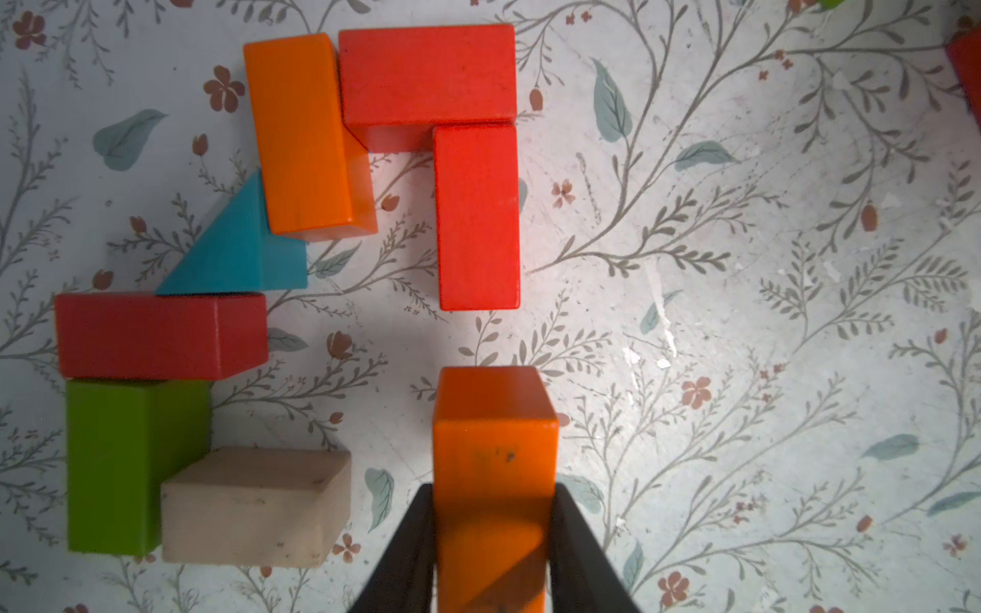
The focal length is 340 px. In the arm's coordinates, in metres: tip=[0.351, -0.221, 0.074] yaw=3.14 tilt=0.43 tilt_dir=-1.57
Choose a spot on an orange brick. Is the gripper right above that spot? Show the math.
Orange brick: at (300, 134)
Spot straight below the gripper: (490, 500)
Offset right in the picture ≈ -0.064 m
Offset up in the picture ≈ 0.105 m
Picture right, in the arm's axes = (cos(yaw), sin(yaw)) = (cos(3.14), sin(3.14)) = (-1.000, 0.002)
Picture up, in the arm's axes = (-sin(yaw), cos(yaw)) = (-0.002, -1.000)
Move = offset right × picture right + offset up × picture up = -0.064 × (-1.000, 0.002) + 0.105 × (-0.002, -1.000) = (0.064, -0.105) m
Target = tip + move = (0.351, -0.221) + (0.064, -0.105) = (0.415, -0.326) m
Distance to move = √(0.064² + (-0.105)²) = 0.123 m
Lined up (within 0.02 m)? 0.123 ≥ 0.02, so no
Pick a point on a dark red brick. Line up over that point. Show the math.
Dark red brick: at (154, 335)
Spot straight below the gripper: (490, 500)
Offset right in the picture ≈ -0.118 m
Offset up in the picture ≈ 0.040 m
Picture right, in the arm's axes = (cos(yaw), sin(yaw)) = (cos(3.14), sin(3.14)) = (-1.000, 0.002)
Picture up, in the arm's axes = (-sin(yaw), cos(yaw)) = (-0.002, -1.000)
Move = offset right × picture right + offset up × picture up = -0.118 × (-1.000, 0.002) + 0.040 × (-0.002, -1.000) = (0.118, -0.040) m
Target = tip + move = (0.351, -0.221) + (0.118, -0.040) = (0.469, -0.261) m
Distance to move = √(0.118² + (-0.040)²) = 0.125 m
Lined up already (within 0.02 m)? 0.125 ≥ 0.02, so no
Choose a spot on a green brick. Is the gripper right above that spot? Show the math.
Green brick: at (121, 461)
Spot straight below the gripper: (490, 500)
Offset right in the picture ≈ -0.133 m
Offset up in the picture ≈ -0.002 m
Picture right, in the arm's axes = (cos(yaw), sin(yaw)) = (cos(3.14), sin(3.14)) = (-1.000, 0.002)
Picture up, in the arm's axes = (-sin(yaw), cos(yaw)) = (-0.002, -1.000)
Move = offset right × picture right + offset up × picture up = -0.133 × (-1.000, 0.002) + (-0.002) × (-0.002, -1.000) = (0.133, 0.002) m
Target = tip + move = (0.351, -0.221) + (0.133, 0.002) = (0.484, -0.219) m
Distance to move = √(0.133² + 0.002²) = 0.133 m
Lined up (within 0.02 m)? 0.133 ≥ 0.02, so no
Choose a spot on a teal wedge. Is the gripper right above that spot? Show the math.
Teal wedge: at (233, 254)
Spot straight below the gripper: (490, 500)
Offset right in the picture ≈ -0.089 m
Offset up in the picture ≈ 0.067 m
Picture right, in the arm's axes = (cos(yaw), sin(yaw)) = (cos(3.14), sin(3.14)) = (-1.000, 0.002)
Picture up, in the arm's axes = (-sin(yaw), cos(yaw)) = (-0.002, -1.000)
Move = offset right × picture right + offset up × picture up = -0.089 × (-1.000, 0.002) + 0.067 × (-0.002, -1.000) = (0.089, -0.067) m
Target = tip + move = (0.351, -0.221) + (0.089, -0.067) = (0.440, -0.288) m
Distance to move = √(0.089² + (-0.067)²) = 0.111 m
Lined up (within 0.02 m)? 0.111 ≥ 0.02, so no
